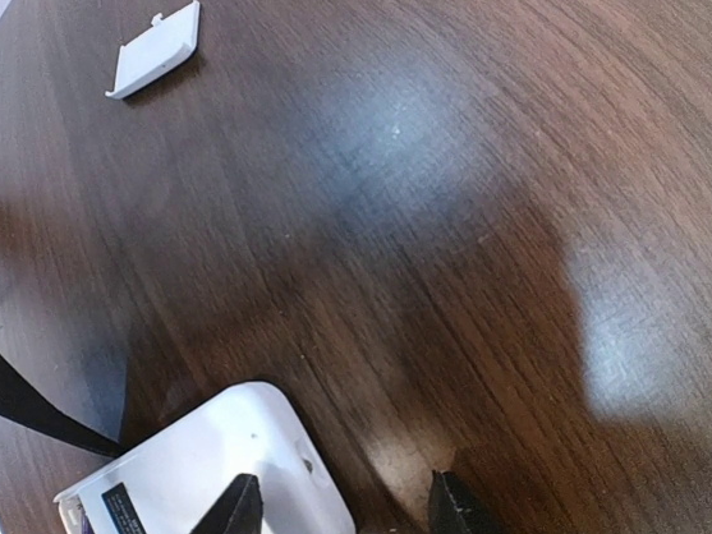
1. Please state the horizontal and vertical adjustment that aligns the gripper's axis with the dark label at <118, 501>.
7.5 centimetres left, 3.2 centimetres down
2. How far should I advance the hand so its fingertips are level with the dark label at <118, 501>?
1.2 centimetres
